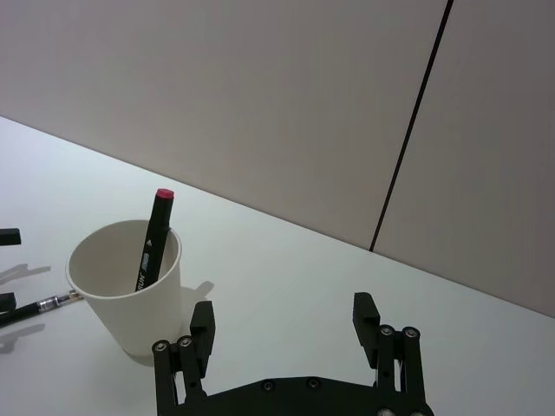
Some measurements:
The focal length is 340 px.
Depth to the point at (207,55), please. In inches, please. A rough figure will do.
16 inches
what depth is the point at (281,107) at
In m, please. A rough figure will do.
0.39 meters
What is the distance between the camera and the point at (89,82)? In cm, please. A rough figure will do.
53 centimeters
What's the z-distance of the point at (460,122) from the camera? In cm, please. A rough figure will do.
31 centimeters
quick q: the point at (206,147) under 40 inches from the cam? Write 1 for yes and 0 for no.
1
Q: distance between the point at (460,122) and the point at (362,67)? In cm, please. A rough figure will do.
10 centimeters
